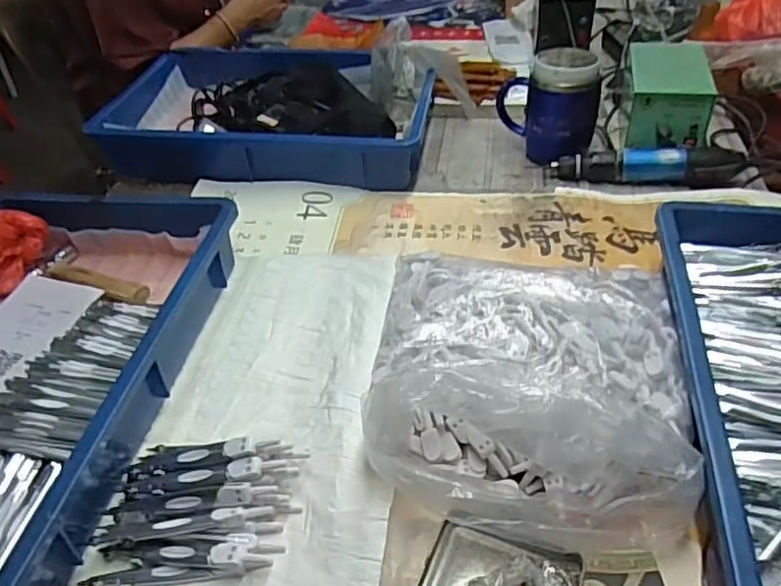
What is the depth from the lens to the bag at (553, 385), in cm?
47.7
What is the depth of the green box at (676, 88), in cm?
78.3
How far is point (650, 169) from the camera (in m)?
0.73
